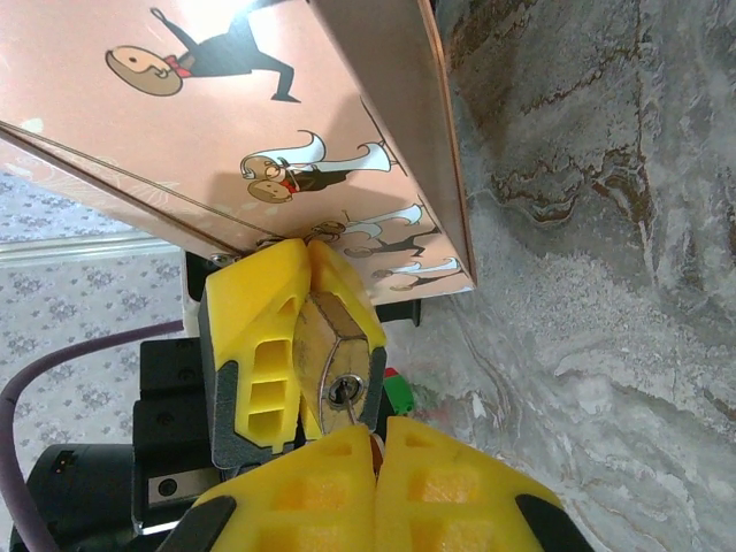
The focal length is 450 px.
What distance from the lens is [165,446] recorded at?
6.29 inches

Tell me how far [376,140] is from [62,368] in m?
0.923

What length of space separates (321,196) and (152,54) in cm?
5.8

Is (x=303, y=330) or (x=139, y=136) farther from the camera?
(x=303, y=330)

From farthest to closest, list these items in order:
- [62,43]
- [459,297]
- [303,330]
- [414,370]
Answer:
[414,370], [459,297], [303,330], [62,43]

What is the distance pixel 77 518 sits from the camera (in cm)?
19.7

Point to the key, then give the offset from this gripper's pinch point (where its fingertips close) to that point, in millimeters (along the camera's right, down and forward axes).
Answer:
(351, 409), offset (-6, -2, 19)

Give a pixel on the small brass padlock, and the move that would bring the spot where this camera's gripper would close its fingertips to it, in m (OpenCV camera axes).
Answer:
(336, 332), offset (-0.009, -0.022, 0.014)

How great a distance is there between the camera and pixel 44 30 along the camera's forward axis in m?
0.072

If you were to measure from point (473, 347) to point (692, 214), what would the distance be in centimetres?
19.3

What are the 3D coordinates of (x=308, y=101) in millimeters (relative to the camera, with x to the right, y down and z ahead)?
(-13, -36, 92)

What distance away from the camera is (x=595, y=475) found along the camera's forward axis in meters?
0.193

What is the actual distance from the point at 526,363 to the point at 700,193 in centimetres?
13.3

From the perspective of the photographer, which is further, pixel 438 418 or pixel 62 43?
pixel 438 418

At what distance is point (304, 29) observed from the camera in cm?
7.5

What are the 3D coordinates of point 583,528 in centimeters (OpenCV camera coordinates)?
(9.9, 11.7, 20.6)

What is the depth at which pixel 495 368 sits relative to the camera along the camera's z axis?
0.280 meters

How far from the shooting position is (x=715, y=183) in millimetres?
125

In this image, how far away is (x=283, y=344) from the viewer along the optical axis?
0.131 meters
